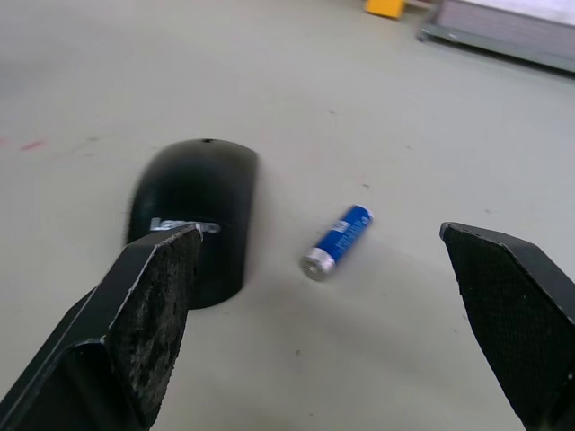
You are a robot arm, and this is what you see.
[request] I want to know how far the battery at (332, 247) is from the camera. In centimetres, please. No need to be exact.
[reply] 17
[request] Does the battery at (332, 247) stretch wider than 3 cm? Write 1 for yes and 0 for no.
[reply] 0
